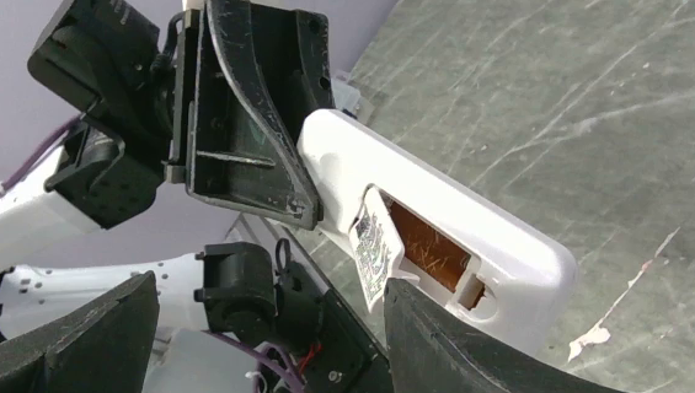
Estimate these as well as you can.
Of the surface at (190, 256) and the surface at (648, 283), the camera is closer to the surface at (648, 283).
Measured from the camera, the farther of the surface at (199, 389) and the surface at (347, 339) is the surface at (199, 389).
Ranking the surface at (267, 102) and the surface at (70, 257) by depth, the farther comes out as the surface at (70, 257).
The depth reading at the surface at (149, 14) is 0.670 meters.
